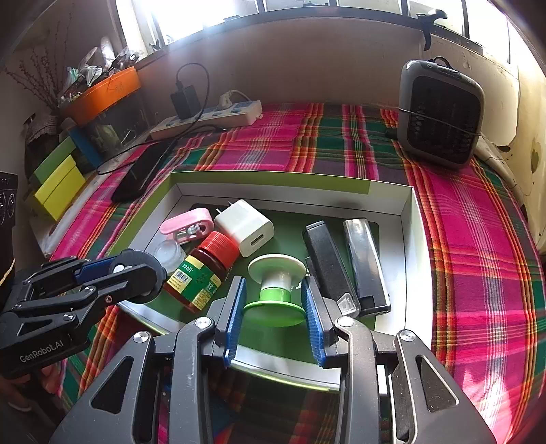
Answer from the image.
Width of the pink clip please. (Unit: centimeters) roughly 2.6 cm
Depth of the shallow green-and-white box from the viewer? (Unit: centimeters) roughly 13.8 cm
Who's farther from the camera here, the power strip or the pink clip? the power strip
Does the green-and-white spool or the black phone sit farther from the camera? the black phone
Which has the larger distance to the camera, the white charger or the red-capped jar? the white charger
